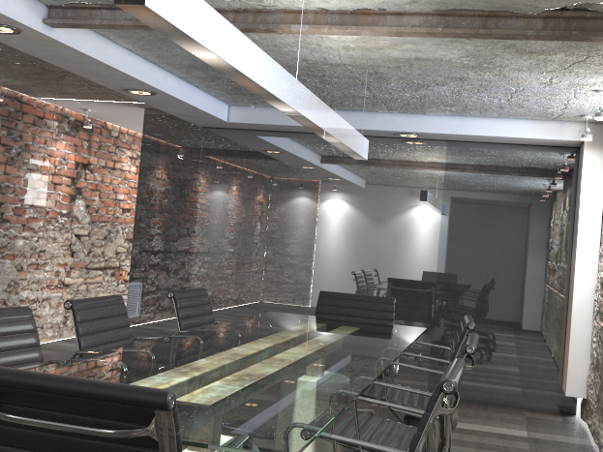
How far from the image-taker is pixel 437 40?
4104mm

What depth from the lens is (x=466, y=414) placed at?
6.14m

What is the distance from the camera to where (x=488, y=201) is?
21.9ft

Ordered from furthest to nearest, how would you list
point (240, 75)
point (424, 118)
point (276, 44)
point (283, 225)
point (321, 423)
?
point (283, 225), point (424, 118), point (276, 44), point (240, 75), point (321, 423)

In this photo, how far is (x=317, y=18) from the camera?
3.76m

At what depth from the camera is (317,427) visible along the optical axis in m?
2.04

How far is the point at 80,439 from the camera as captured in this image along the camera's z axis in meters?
1.78

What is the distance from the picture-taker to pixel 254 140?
7142 mm

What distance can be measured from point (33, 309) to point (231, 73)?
12.5 feet

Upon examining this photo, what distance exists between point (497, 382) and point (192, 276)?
2.62 meters

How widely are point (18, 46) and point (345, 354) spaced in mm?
2410

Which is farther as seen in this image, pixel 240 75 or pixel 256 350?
pixel 256 350

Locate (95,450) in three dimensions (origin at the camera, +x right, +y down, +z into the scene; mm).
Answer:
(-424, 462, 1772)

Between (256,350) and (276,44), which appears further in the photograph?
(276,44)

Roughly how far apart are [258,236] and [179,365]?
14.3 ft

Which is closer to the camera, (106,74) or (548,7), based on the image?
(548,7)

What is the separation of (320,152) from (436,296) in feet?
4.87

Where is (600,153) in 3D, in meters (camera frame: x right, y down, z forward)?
(2.13, -0.52, 6.12)

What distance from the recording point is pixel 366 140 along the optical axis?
483cm

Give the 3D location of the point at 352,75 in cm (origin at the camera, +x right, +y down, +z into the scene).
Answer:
(31, -90, 513)

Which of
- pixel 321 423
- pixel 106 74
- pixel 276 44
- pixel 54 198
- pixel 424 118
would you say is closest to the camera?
pixel 321 423

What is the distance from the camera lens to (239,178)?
7.16 metres

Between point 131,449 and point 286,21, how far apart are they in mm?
2471
